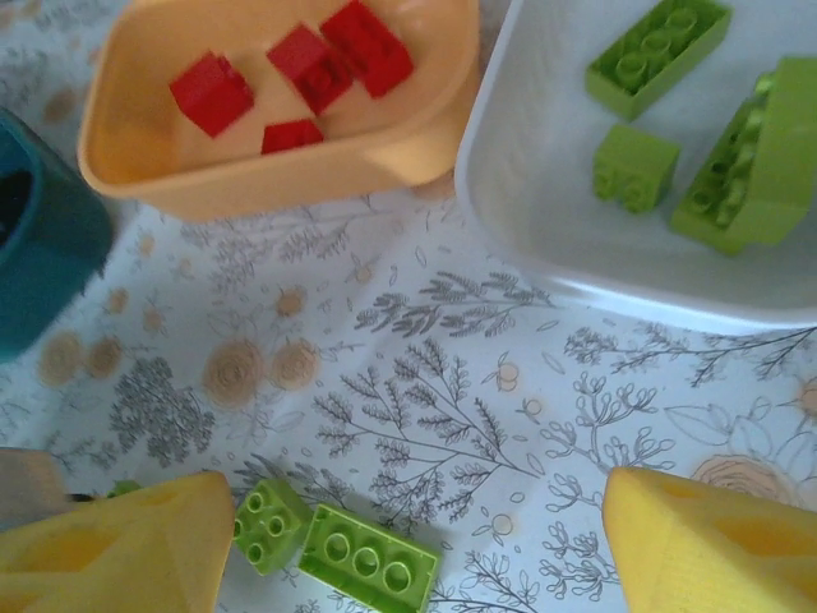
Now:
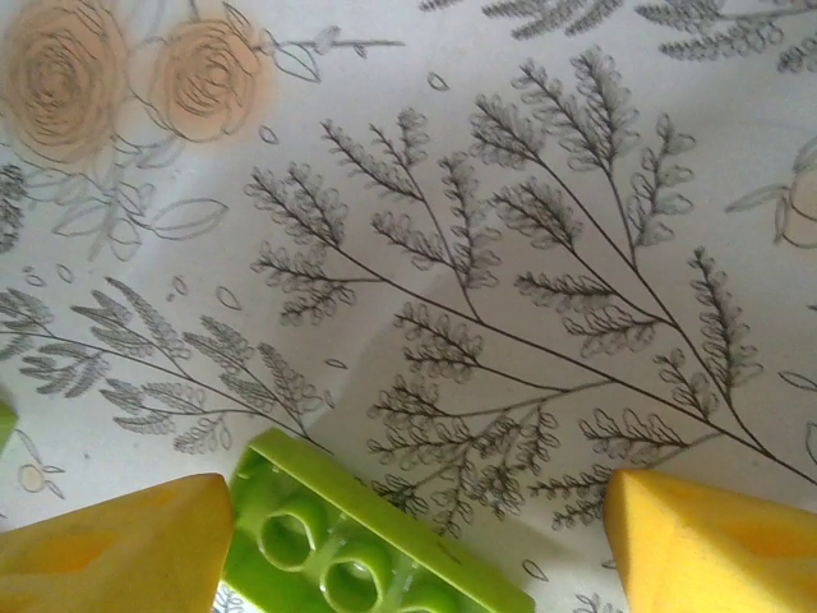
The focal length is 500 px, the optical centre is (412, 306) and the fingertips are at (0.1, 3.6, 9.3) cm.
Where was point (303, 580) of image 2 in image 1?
[345, 565]
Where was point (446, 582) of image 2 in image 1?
[406, 548]
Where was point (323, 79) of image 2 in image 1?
[338, 360]
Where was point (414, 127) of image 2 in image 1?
[373, 372]
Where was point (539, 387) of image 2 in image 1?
[433, 462]
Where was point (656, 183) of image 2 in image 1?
[458, 377]
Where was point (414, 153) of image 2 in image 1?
[374, 381]
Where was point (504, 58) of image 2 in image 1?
[401, 344]
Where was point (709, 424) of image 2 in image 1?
[495, 462]
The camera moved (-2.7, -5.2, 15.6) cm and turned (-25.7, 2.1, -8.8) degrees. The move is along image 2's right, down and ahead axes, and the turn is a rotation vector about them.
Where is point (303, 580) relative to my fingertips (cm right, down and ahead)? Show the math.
In image 1: (345, 565)
Lens distortion: small
Without the rotation = (345, 565) rotated by (25.7, -2.1, 8.8) degrees = (316, 309)
Shift in y = 309 - 580 = -271 px
Pixels from centre = 309 - 306 = 3 px
Depth = (focal length * move down - pixels from centre * move ahead) / shift = (500 * (-5.2) - 3 * 15.6) / (-271) = (-2600 - 46.8) / (-271) = -2646.8 / (-271) = 9.8 cm
Right of the camera = (x - centre x) * depth / focal length = (303 - 412) * 9.8 / 500 = -2.1 cm
Down from the camera = (y - centre y) * depth / focal length = (580 - 306) * 9.8 / 500 = 5.4 cm
From the fingertips = (right, down, depth) - fingertips = (-2.1, 5.4, 9.8) - (0.1, 3.6, 9.3) = (-2.2, 1.8, 0.5) cm
Between the fingers? no
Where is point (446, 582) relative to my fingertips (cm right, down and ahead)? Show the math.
In image 1: (406, 548)
Lens distortion: small
Without the rotation = (406, 548) rotated by (25.7, -2.1, 8.8) degrees = (372, 303)
Shift in y = 303 - 582 = -279 px
Pixels from centre = 303 - 306 = -3 px
Depth = (focal length * move down - pixels from centre * move ahead) / shift = (500 * (-5.2) - (-3) * 15.6) / (-279) = (-2600 - (-46.8)) / (-279) = -2553.2 / (-279) = 9.2 cm
Right of the camera = (x - centre x) * depth / focal length = (446 - 412) * 9.2 / 500 = 0.6 cm
Down from the camera = (y - centre y) * depth / focal length = (582 - 306) * 9.2 / 500 = 5.1 cm
From the fingertips = (right, down, depth) - fingertips = (0.6, 5.1, 9.2) - (0.1, 3.6, 9.3) = (0.5, 1.5, -0.1) cm
Between the fingers? maybe
